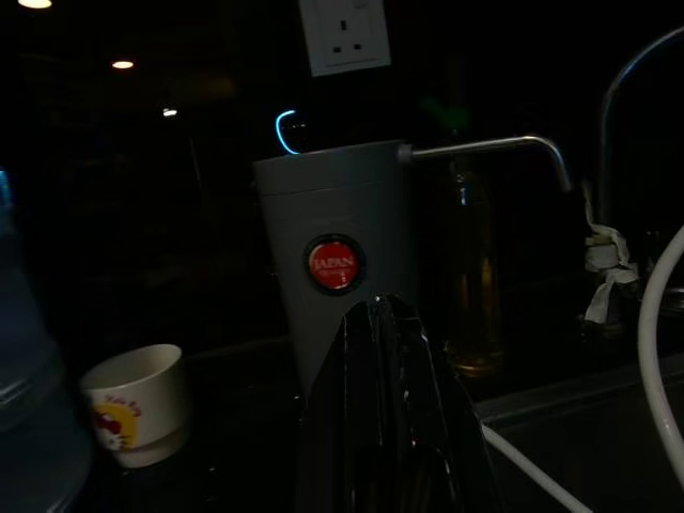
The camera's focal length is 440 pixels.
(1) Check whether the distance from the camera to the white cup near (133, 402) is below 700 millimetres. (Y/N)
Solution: Y
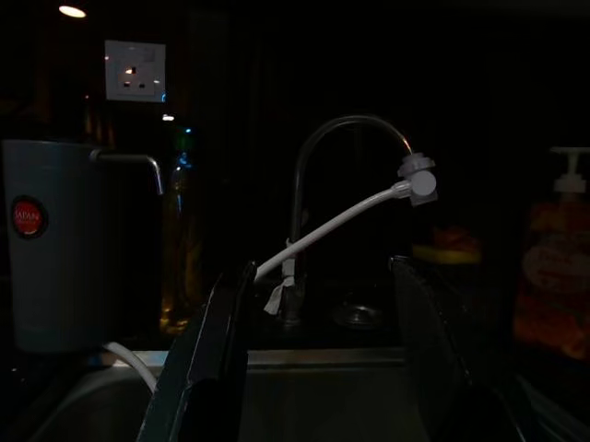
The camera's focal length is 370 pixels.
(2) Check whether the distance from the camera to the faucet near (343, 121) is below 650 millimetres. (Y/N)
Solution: Y
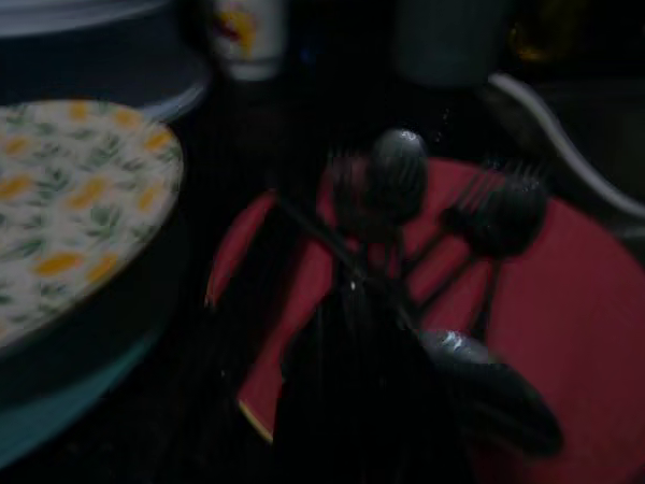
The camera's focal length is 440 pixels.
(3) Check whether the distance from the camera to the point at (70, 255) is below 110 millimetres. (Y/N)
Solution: N
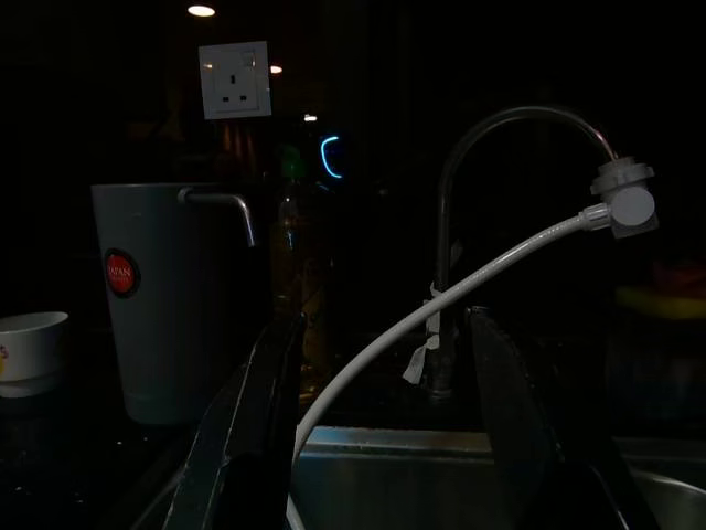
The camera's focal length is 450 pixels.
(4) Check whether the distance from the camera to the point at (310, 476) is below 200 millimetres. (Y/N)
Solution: N
